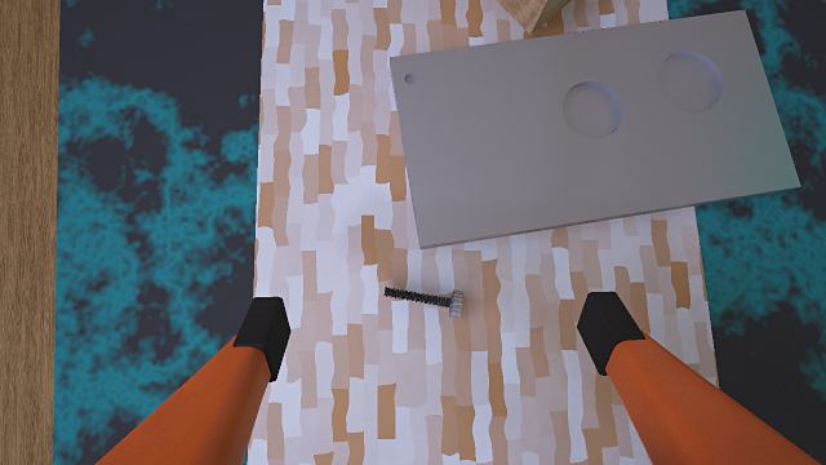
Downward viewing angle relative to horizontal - 81°
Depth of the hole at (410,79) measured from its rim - 3 mm
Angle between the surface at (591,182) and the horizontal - 0°
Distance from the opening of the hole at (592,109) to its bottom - 4 mm
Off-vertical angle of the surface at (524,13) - 0°
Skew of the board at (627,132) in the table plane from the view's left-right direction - 9°
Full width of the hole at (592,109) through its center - 34 mm
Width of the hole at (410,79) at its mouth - 7 mm
